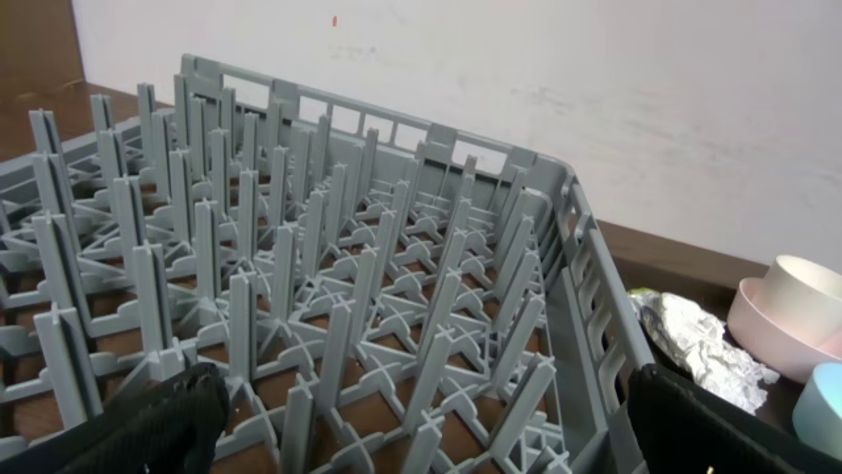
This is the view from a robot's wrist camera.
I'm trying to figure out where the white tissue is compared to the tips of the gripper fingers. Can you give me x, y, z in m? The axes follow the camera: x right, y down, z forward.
[0.234, 0.048, 0.281]
